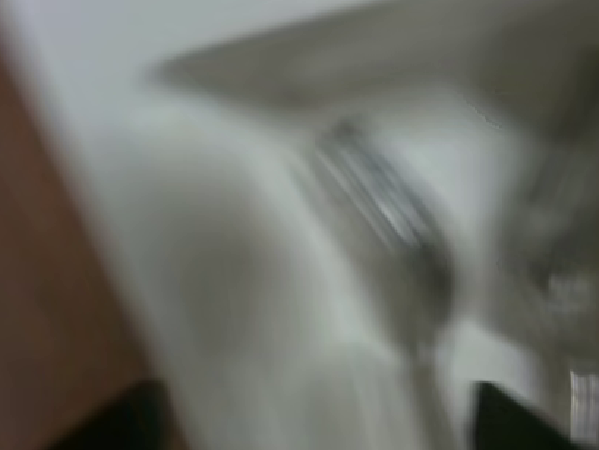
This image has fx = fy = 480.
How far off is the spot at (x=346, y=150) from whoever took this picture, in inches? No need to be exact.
Close to 5 in.
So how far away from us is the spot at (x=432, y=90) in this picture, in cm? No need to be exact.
Close to 11 cm.
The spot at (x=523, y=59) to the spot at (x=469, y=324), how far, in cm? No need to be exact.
Straight line: 7 cm.
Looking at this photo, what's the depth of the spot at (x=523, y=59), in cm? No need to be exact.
11 cm.
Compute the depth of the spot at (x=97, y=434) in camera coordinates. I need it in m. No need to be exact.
Roughly 0.07 m.
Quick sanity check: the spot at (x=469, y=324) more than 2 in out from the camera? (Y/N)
Y.
